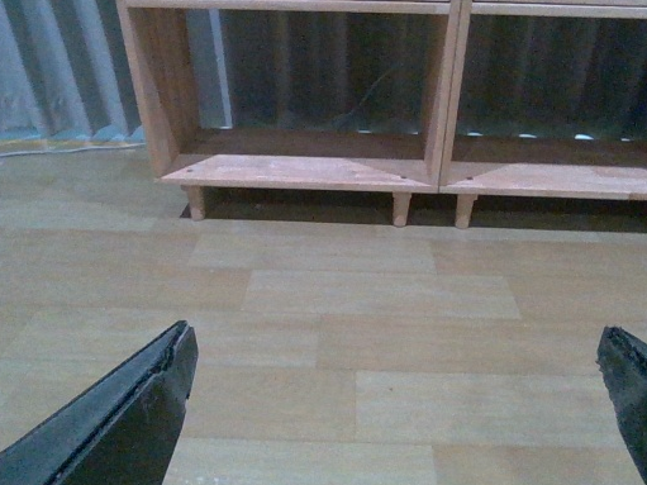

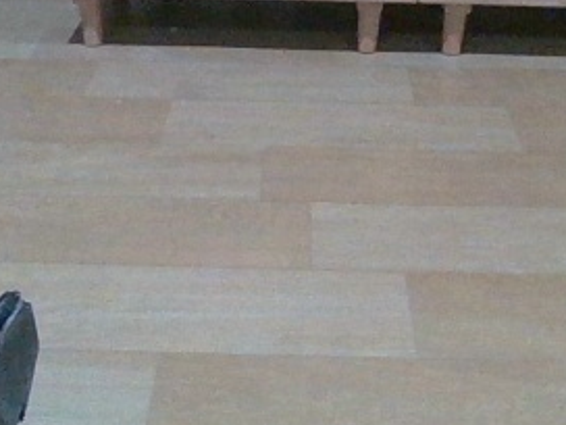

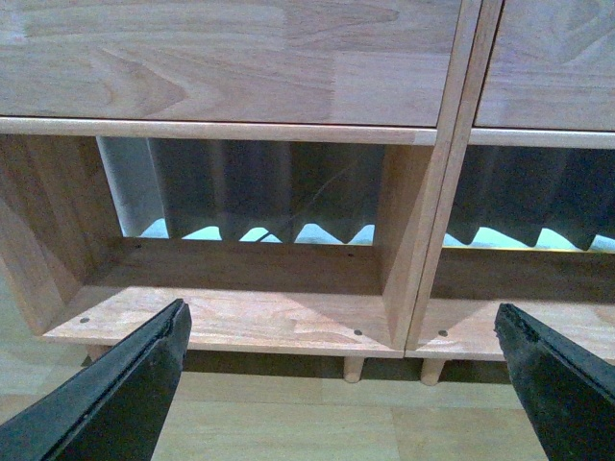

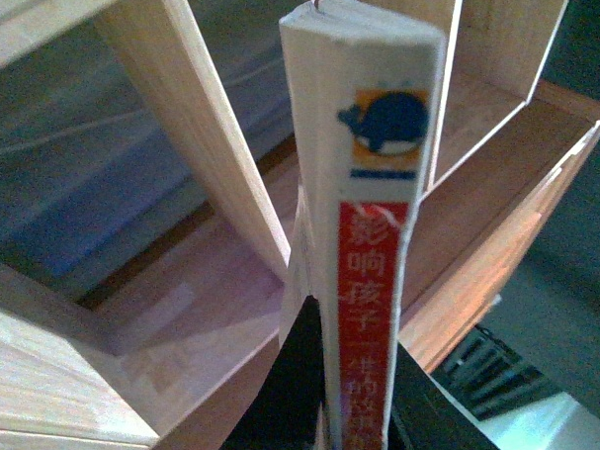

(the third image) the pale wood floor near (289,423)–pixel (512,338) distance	61 centimetres
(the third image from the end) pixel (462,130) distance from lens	114 centimetres
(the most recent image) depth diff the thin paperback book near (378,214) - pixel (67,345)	-55 centimetres
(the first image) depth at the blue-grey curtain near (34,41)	138 centimetres
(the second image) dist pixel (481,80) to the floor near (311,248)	50 centimetres
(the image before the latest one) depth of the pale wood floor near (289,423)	63 centimetres
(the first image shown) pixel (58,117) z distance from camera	150 centimetres
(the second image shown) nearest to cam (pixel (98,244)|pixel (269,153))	pixel (98,244)
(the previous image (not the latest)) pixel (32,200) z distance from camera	53 centimetres
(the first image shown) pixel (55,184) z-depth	132 centimetres
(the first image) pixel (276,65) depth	131 centimetres
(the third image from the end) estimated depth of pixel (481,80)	127 centimetres
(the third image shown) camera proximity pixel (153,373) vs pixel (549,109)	pixel (153,373)
